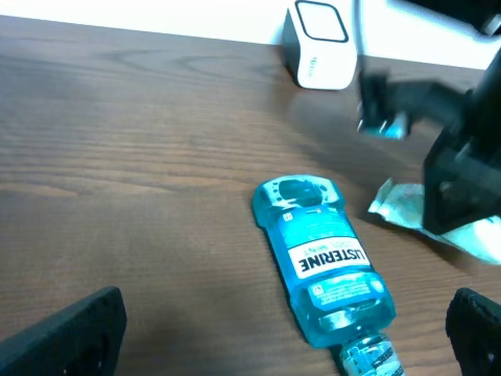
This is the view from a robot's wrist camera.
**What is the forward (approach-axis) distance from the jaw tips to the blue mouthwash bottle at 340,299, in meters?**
roughly 0.09 m

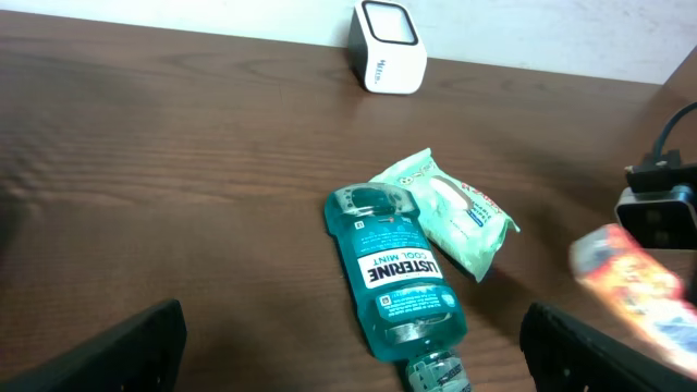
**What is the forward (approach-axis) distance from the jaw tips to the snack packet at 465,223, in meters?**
roughly 0.18 m

